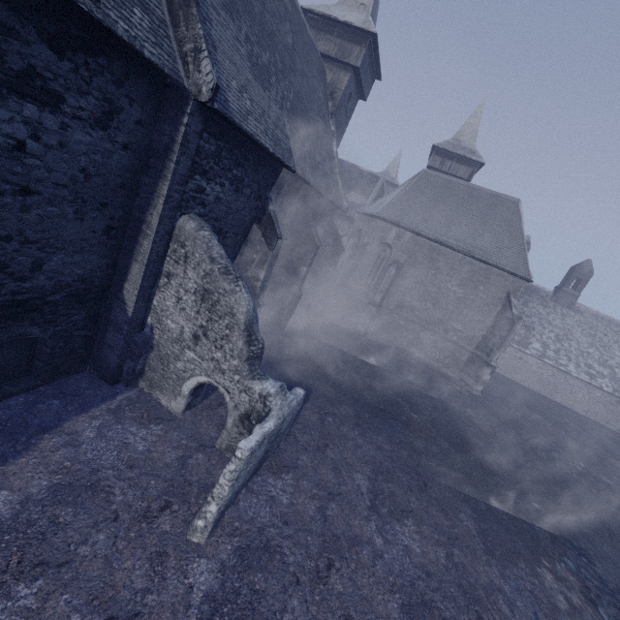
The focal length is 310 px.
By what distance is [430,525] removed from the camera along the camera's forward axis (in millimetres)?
8039

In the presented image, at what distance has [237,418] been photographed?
716cm

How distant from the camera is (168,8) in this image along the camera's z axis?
19.3ft

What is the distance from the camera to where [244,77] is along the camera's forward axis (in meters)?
7.83

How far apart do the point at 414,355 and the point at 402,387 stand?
5.57 m

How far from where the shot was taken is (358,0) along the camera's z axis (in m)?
16.8

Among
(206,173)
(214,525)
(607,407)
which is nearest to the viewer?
(214,525)

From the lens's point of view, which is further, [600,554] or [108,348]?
[600,554]

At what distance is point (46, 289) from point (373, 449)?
9.53 meters

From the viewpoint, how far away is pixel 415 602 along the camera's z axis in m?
6.04

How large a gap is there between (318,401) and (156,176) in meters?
8.53

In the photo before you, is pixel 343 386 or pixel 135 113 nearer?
pixel 135 113

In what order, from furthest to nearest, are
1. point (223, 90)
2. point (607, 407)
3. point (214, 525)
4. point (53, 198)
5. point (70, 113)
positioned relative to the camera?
point (607, 407)
point (223, 90)
point (214, 525)
point (53, 198)
point (70, 113)

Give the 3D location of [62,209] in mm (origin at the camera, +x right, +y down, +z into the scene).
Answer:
(-4398, -1781, 5508)

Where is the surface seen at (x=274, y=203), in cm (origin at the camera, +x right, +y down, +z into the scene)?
(-121, -362, 1059)

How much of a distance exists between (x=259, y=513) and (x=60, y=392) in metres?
5.21

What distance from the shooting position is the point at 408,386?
53.9ft

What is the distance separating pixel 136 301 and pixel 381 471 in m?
8.16

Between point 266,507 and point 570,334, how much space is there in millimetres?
34742

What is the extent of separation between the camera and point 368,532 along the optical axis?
23.2 feet

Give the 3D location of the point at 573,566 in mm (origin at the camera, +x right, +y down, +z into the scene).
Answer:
(7543, 7349, 8891)

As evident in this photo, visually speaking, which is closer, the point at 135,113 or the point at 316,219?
the point at 135,113

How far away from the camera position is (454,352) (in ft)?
64.7
